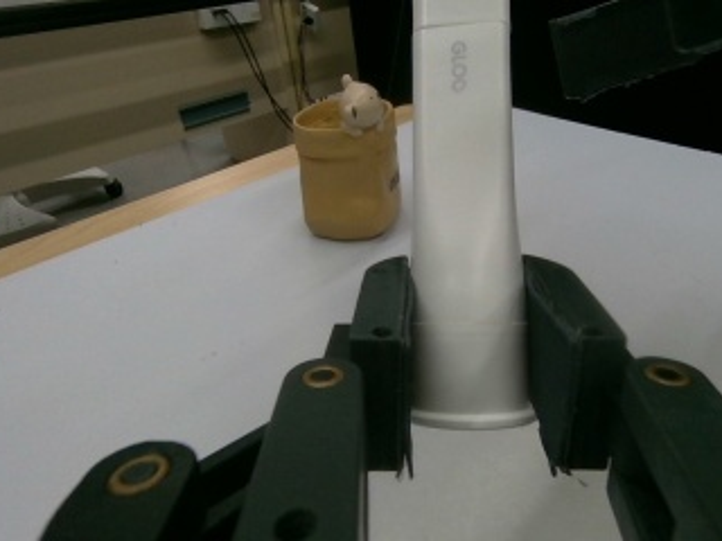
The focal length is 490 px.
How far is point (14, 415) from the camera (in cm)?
23.0
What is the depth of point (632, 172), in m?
0.409
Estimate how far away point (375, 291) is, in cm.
8.1
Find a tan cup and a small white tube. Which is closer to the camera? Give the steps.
Tan cup: at (348, 163), depth ≈ 30.9 cm
Small white tube: at (468, 260), depth ≈ 8.4 cm
Comparison: 8.4 < 30.9
Closer to the camera: small white tube
